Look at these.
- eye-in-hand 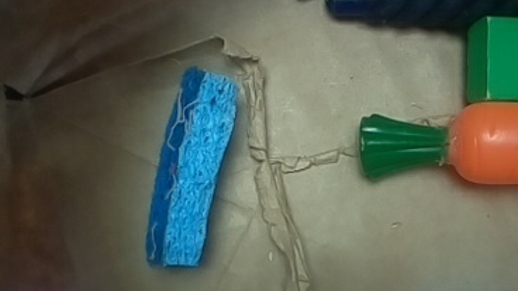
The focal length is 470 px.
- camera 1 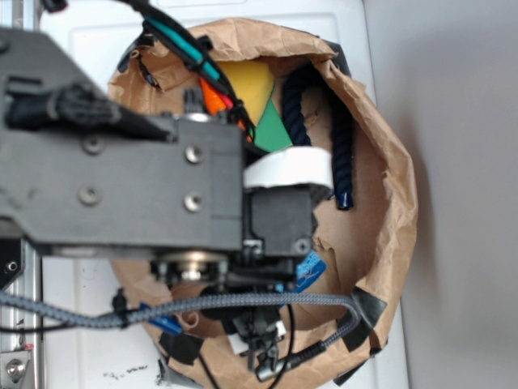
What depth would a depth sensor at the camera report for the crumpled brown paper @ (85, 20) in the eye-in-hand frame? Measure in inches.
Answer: 6.9 in
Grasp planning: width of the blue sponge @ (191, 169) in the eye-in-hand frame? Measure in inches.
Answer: 0.8 in
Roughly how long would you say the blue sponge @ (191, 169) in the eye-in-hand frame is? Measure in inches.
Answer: 2.7 in
